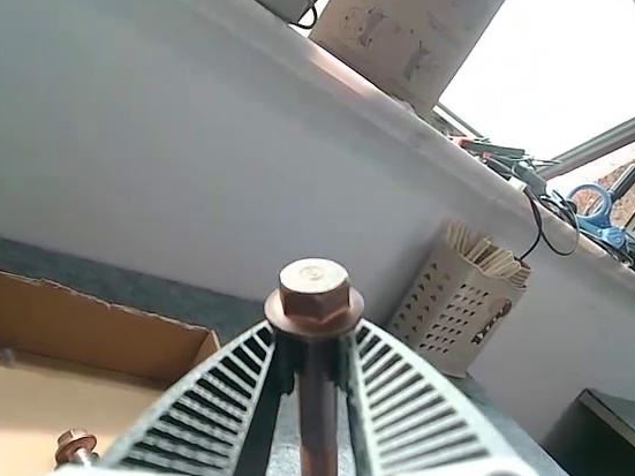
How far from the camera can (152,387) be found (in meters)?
0.361

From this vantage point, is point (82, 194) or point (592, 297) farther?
point (592, 297)

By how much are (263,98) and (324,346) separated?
14.87 inches

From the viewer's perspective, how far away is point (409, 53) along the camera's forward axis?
1.704 feet

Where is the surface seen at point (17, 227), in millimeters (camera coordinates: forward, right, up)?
(431, -247, 8)

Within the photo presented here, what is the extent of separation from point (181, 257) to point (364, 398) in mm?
439

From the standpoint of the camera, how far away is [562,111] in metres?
0.914

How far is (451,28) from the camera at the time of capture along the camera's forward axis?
51.7 cm

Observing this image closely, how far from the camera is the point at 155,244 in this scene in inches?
19.48

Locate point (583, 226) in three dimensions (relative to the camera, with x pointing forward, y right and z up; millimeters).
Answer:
(741, 377, 16)

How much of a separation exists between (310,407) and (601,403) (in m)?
0.955

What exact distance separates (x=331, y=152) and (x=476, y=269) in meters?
0.213

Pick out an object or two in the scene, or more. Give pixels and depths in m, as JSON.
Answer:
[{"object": "bolt", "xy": [314, 302], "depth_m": 0.119}]

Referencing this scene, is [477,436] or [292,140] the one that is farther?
[292,140]

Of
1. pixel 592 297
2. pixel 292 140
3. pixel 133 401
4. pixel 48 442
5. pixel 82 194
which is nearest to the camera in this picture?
pixel 48 442

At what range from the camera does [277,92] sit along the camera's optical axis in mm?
467

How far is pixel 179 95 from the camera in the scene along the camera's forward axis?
1.420ft

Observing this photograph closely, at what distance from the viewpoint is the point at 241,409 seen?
0.101 m
